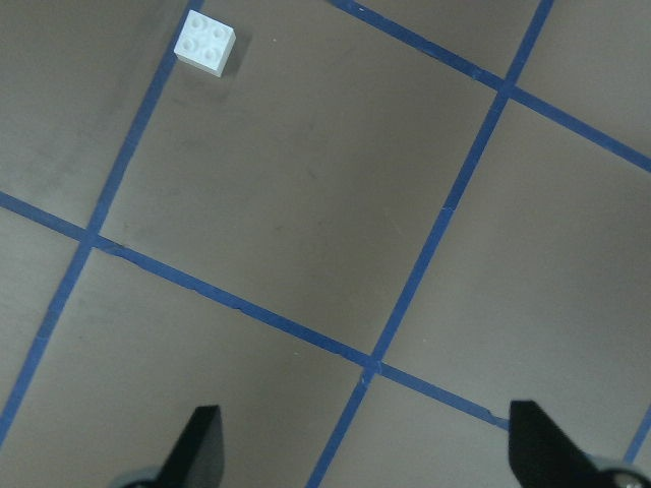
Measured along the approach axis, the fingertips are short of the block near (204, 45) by 18.7 centimetres.
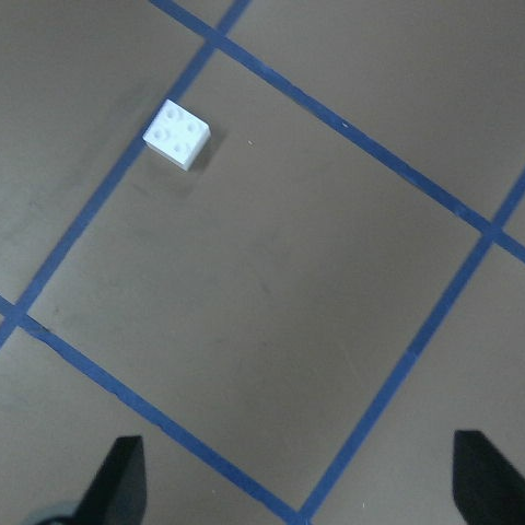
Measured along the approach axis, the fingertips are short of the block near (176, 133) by 19.2 centimetres.
